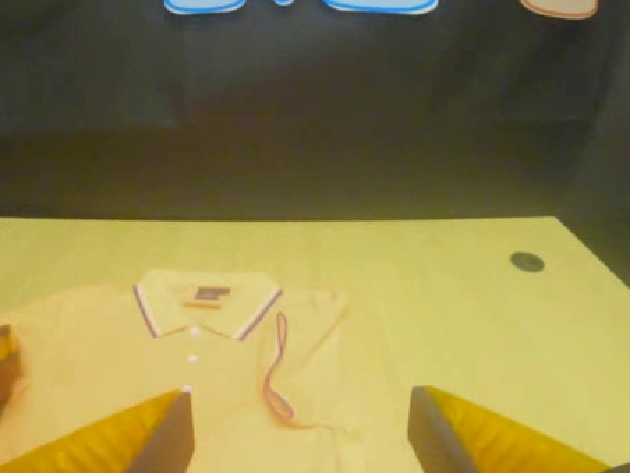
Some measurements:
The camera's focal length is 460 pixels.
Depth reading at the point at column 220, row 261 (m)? Roughly 0.600 m from the viewpoint.
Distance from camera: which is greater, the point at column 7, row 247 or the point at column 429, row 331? The point at column 7, row 247 lies farther out.
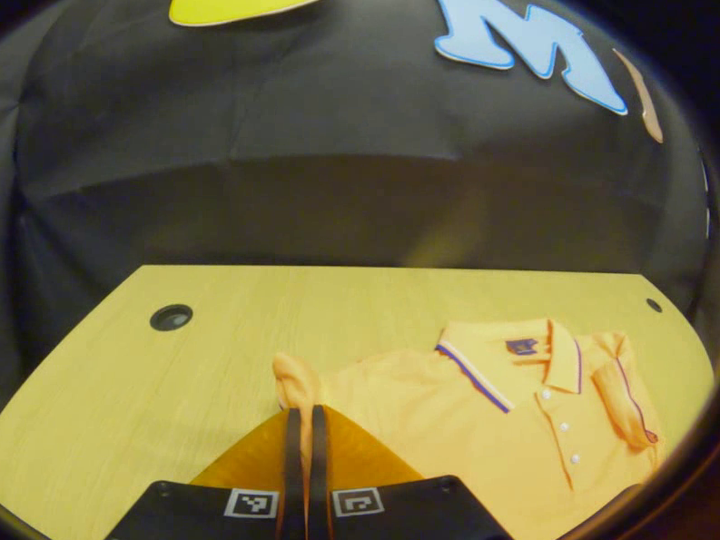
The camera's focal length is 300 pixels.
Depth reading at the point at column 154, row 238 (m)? Roughly 0.400 m from the viewpoint.
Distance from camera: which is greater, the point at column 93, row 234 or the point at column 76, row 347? The point at column 93, row 234 lies farther out.
